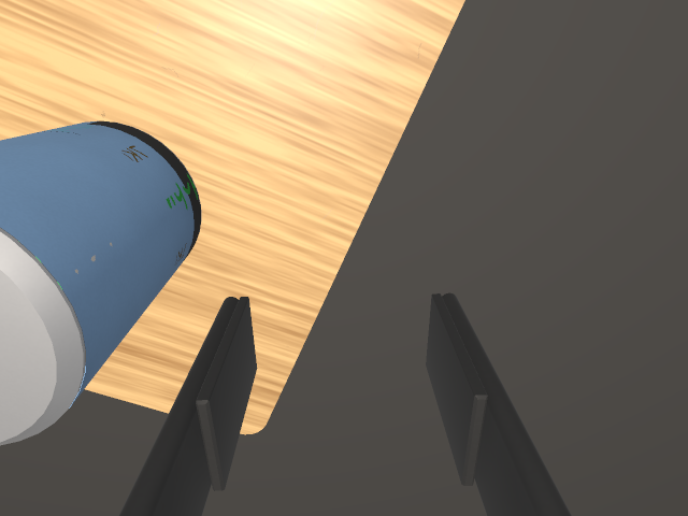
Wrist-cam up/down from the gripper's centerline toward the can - up
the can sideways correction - left 6.5 cm
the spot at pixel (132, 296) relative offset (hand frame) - left 6.3 cm, up 0.0 cm and forward 2.0 cm
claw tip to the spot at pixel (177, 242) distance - 8.8 cm
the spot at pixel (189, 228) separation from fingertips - 9.9 cm
